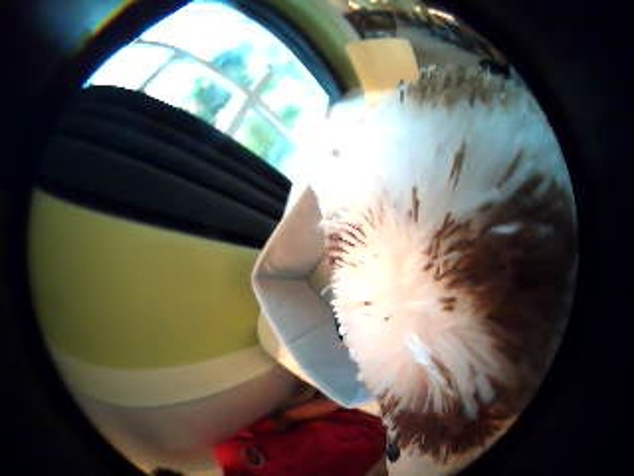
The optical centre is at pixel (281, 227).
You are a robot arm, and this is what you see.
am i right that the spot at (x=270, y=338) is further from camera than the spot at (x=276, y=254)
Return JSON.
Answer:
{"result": true}
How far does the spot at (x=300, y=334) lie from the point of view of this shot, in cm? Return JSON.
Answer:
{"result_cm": 21.4}
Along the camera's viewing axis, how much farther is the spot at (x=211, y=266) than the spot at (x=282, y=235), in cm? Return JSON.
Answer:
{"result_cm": 7.5}
